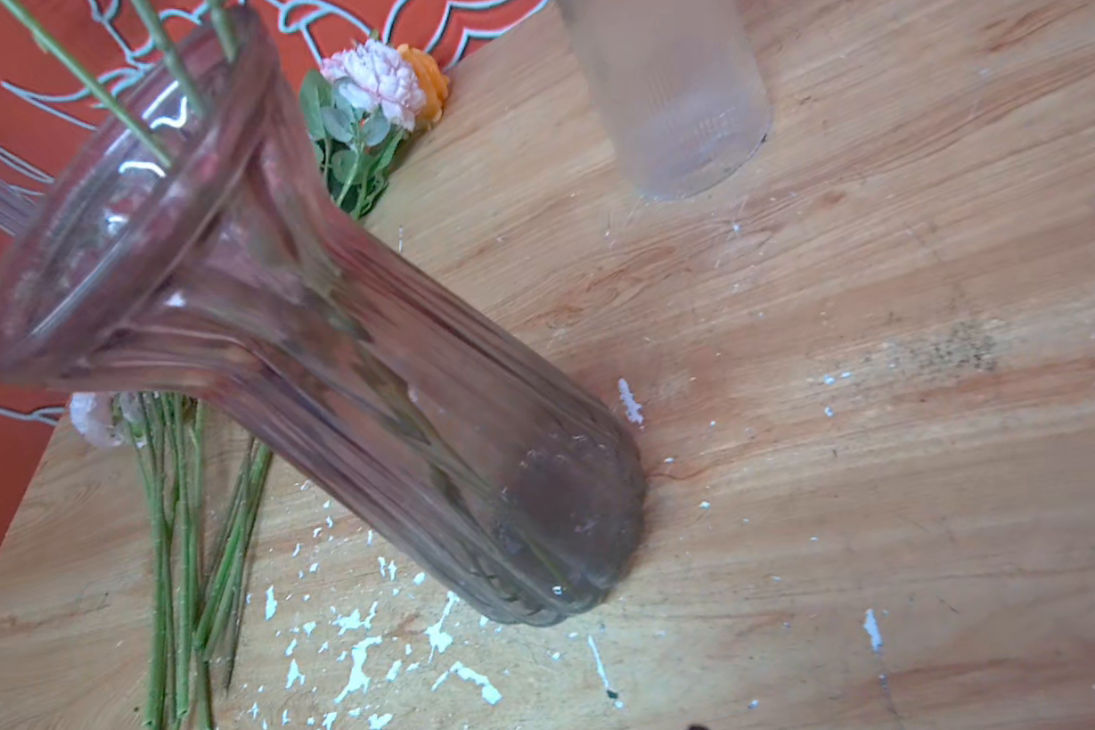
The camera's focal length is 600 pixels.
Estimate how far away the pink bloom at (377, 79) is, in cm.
47.8
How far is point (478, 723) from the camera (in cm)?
26.7
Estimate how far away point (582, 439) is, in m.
0.230
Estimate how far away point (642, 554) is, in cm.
26.2
